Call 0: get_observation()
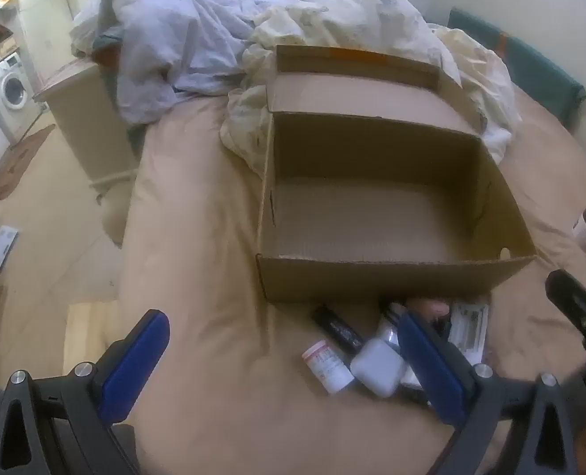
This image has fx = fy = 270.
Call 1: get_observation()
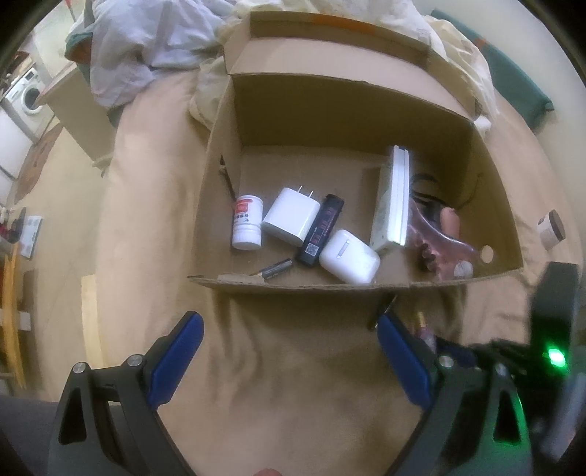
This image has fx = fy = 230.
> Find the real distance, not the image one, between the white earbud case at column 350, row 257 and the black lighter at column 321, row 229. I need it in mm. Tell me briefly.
Looks like 39 mm.
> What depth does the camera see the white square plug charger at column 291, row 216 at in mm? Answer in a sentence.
It's 199 mm away.
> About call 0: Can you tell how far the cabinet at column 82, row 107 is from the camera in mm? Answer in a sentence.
Its depth is about 551 mm.
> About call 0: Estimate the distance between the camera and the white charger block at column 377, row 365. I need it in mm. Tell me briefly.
210 mm from the camera.
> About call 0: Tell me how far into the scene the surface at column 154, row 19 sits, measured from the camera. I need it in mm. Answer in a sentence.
Its depth is about 307 mm.
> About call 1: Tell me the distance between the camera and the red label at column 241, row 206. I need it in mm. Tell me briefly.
Looks like 199 mm.
